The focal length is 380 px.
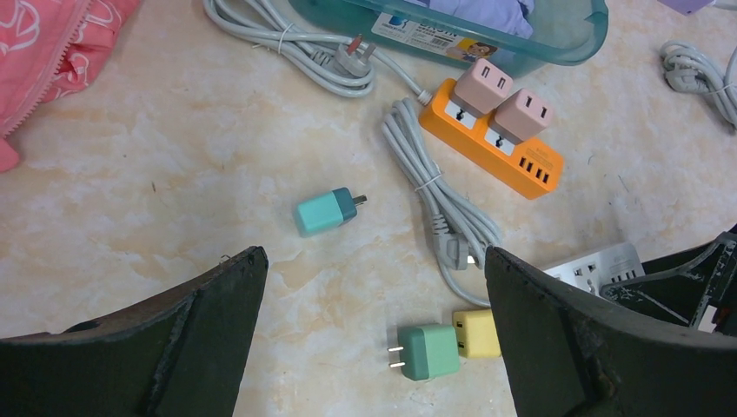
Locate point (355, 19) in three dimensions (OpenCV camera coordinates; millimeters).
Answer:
(-18, -178, 352)

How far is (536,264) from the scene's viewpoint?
1.309 ft

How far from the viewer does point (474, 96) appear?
353mm

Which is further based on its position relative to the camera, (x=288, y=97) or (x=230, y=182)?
(x=288, y=97)

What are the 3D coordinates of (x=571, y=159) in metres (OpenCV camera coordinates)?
(0.236, -0.059, 0.447)

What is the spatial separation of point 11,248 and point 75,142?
8.9 centimetres

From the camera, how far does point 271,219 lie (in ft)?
1.07

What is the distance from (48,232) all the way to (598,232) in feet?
1.73

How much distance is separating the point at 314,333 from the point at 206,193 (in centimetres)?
14.9

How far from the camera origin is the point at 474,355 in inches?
12.92

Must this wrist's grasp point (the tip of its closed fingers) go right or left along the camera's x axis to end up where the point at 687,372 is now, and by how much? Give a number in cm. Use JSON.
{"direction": "right", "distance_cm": 4.5}

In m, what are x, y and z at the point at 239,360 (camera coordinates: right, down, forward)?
(-0.044, 0.050, 0.122)

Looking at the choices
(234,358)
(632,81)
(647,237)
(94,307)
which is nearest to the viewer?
(234,358)

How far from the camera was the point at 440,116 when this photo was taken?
0.37 meters

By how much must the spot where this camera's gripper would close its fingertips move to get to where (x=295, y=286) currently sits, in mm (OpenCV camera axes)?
(-67, 47, 171)

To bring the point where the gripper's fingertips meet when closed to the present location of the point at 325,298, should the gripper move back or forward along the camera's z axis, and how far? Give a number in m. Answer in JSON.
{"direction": "forward", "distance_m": 0.176}

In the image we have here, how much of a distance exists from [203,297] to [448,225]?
286mm

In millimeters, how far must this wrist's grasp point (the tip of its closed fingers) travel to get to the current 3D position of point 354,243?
196

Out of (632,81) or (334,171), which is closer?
(334,171)

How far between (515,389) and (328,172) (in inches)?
10.47

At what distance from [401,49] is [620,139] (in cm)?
31.3

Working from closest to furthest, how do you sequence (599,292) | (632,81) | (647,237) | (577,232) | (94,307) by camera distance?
1. (94,307)
2. (599,292)
3. (577,232)
4. (647,237)
5. (632,81)

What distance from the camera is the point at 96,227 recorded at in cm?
28.5

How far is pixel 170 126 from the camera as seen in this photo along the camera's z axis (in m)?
0.32

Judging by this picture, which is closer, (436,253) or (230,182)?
(230,182)

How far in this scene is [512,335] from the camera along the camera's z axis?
120 mm

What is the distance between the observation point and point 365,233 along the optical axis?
13.75 inches
